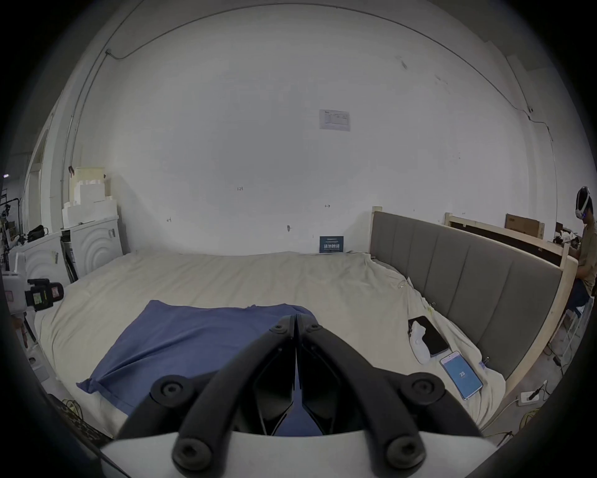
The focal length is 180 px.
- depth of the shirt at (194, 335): 420 millimeters
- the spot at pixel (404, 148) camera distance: 1109 millimeters
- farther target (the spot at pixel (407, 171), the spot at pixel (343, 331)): the spot at pixel (407, 171)
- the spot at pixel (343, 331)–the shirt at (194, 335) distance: 450 millimeters
